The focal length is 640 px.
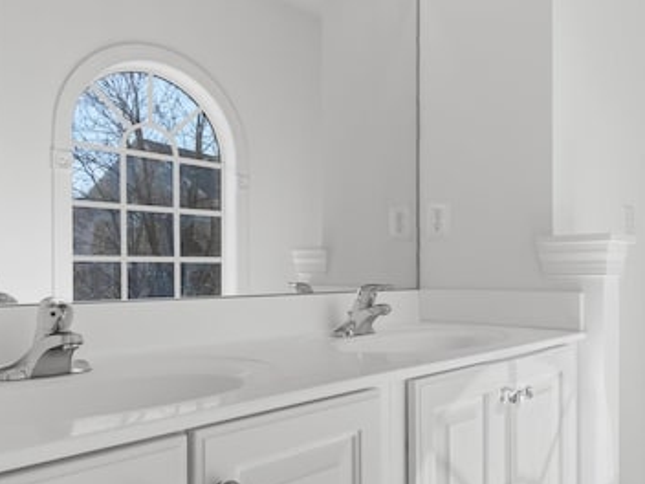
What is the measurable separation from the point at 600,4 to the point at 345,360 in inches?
61.9

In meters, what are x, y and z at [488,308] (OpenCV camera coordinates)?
(0.49, 0.20, 1.82)

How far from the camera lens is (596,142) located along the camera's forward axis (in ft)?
6.49

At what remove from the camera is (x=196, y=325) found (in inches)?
54.5

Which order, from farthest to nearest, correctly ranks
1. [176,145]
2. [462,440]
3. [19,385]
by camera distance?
[176,145] → [462,440] → [19,385]

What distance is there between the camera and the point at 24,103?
1.19 m

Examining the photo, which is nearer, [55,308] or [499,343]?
[55,308]

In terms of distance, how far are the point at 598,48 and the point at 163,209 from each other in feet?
4.83

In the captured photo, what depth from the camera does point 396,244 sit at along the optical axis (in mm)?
1970

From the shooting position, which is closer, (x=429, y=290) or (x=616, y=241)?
(x=616, y=241)

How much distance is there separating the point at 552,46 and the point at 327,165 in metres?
0.70

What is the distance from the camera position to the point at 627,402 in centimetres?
207

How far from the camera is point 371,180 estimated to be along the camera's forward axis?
1905mm

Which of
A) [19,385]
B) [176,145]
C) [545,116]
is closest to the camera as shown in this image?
[19,385]

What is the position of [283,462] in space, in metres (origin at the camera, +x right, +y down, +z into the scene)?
(-0.05, 0.29, 0.83)

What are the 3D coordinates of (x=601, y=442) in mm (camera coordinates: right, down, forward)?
(740, 530, 1579)

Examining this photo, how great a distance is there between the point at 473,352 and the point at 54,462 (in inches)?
31.5

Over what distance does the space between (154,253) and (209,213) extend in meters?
0.16

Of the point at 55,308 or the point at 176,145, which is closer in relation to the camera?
the point at 55,308

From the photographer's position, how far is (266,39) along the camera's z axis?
1.62 metres

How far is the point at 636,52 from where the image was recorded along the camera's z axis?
89.6 inches

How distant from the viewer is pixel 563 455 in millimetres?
1497

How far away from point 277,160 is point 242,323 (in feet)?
1.37
